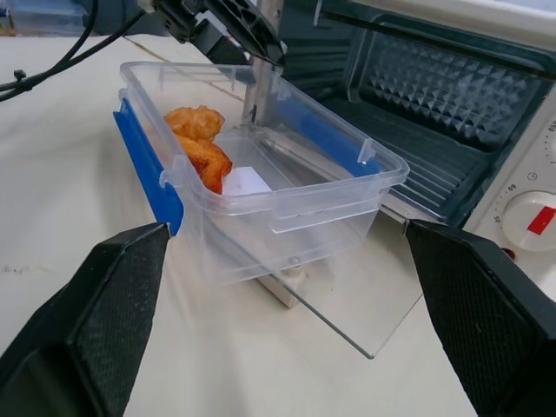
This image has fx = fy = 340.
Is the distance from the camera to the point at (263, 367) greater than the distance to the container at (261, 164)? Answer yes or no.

No

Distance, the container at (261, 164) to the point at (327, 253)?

146 millimeters

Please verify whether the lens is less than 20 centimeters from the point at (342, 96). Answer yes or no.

No

